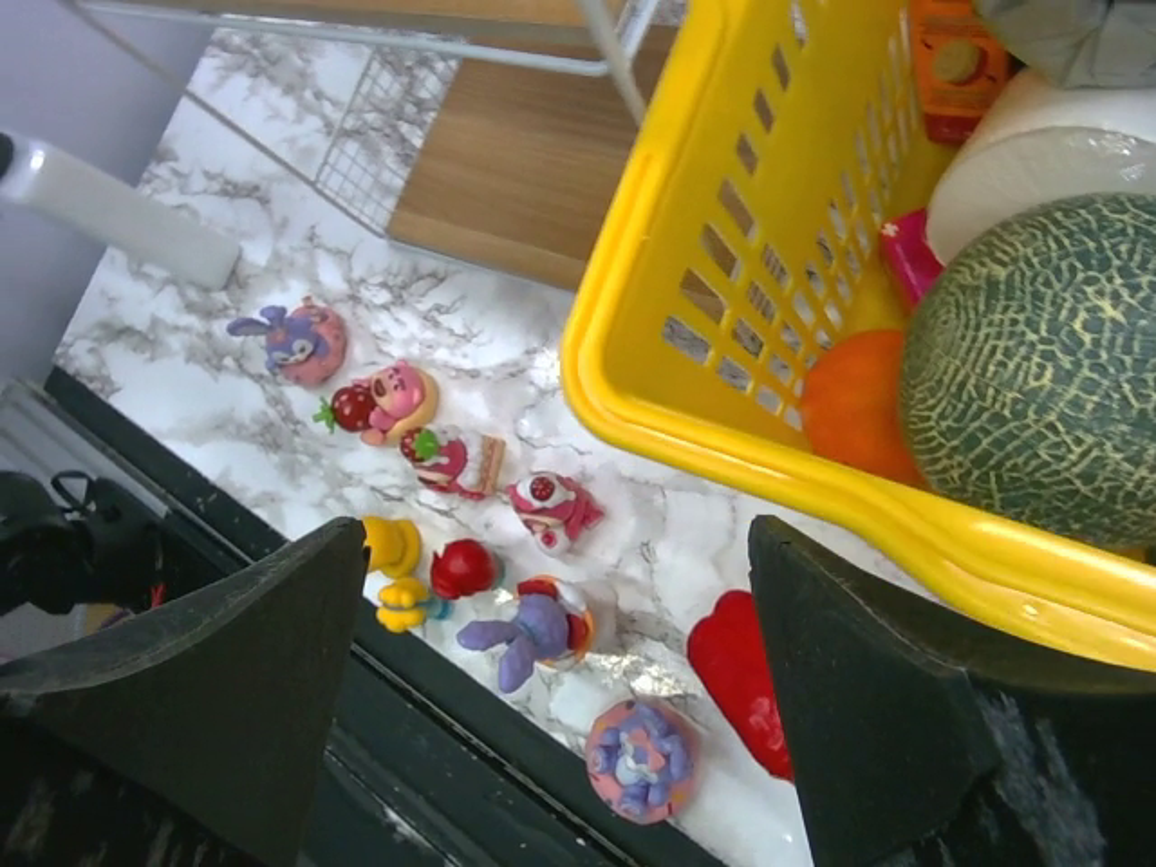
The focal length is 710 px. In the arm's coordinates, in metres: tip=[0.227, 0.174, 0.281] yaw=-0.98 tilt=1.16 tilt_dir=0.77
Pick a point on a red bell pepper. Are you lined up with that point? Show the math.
Red bell pepper: at (725, 645)
Going straight down, the gripper lands at: (760, 581)
Offset right in the image ≈ -0.010 m
Offset up in the image ≈ -0.032 m
Image right, in the arm's axes = (cos(yaw), sin(yaw)) = (cos(-0.98), sin(-0.98)) = (0.557, -0.830)
Image up, in the arm's axes = (-sin(yaw), cos(yaw)) = (0.830, 0.557)
Move = offset right × image right + offset up × image up = -0.010 × (0.557, -0.830) + (-0.032) × (0.830, 0.557) = (-0.032, -0.010) m
Goal = tip + move = (0.227, 0.174) + (-0.032, -0.010) = (0.195, 0.164) m
Distance to move = √((-0.032)² + (-0.010)²) = 0.034 m
Lined up (within 0.02 m)? 0.034 ≥ 0.02, so no
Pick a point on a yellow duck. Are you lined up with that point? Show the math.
Yellow duck: at (407, 604)
Going straight down, the gripper lands at: (760, 581)
Offset right in the image ≈ -0.197 m
Offset up in the image ≈ -0.009 m
Image right, in the arm's axes = (cos(yaw), sin(yaw)) = (cos(-0.98), sin(-0.98)) = (0.557, -0.830)
Image up, in the arm's axes = (-sin(yaw), cos(yaw)) = (0.830, 0.557)
Move = offset right × image right + offset up × image up = -0.197 × (0.557, -0.830) + (-0.009) × (0.830, 0.557) = (-0.117, 0.158) m
Goal = tip + move = (0.227, 0.174) + (-0.117, 0.158) = (0.110, 0.332) m
Distance to move = √((-0.117)² + 0.158²) = 0.197 m
Lined up (within 0.02 m)? 0.197 ≥ 0.02, so no
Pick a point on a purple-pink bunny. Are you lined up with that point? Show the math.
Purple-pink bunny: at (302, 338)
Going straight down, the gripper lands at: (760, 581)
Offset right in the image ≈ -0.303 m
Offset up in the image ≈ 0.179 m
Image right, in the arm's axes = (cos(yaw), sin(yaw)) = (cos(-0.98), sin(-0.98)) = (0.557, -0.830)
Image up, in the arm's axes = (-sin(yaw), cos(yaw)) = (0.830, 0.557)
Move = offset right × image right + offset up × image up = -0.303 × (0.557, -0.830) + 0.179 × (0.830, 0.557) = (-0.020, 0.351) m
Goal = tip + move = (0.227, 0.174) + (-0.020, 0.351) = (0.207, 0.525) m
Distance to move = √((-0.020)² + 0.351²) = 0.352 m
Lined up (within 0.02 m)? 0.352 ≥ 0.02, so no
